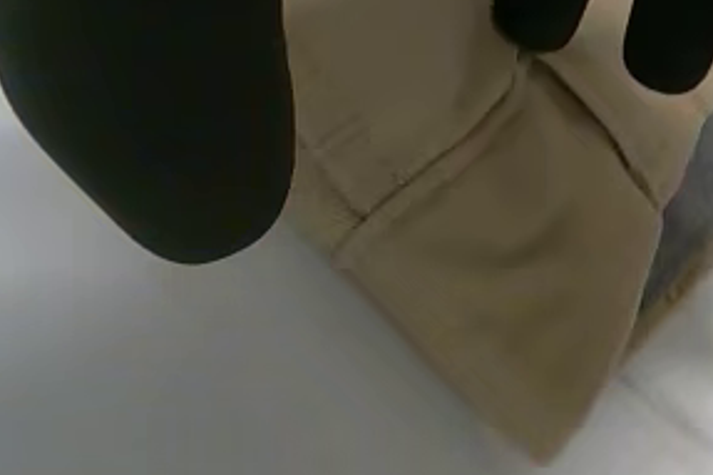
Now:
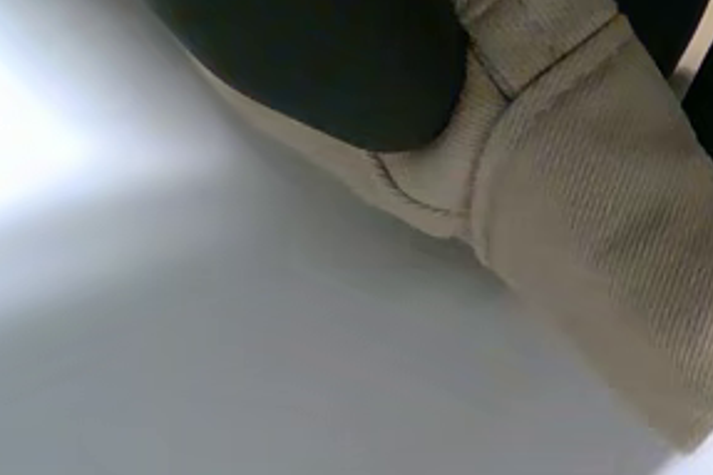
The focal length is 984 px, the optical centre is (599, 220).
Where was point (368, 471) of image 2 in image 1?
out of view
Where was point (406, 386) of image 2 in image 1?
out of view
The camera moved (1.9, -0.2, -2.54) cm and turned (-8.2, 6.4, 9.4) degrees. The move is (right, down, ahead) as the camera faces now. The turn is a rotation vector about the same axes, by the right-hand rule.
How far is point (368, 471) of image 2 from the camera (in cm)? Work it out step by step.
Match in image 1: out of view, so can't triangulate
Depth ≈ 15.6 cm
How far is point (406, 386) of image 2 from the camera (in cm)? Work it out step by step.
Match in image 1: out of view, so can't triangulate
Depth ≈ 16.9 cm
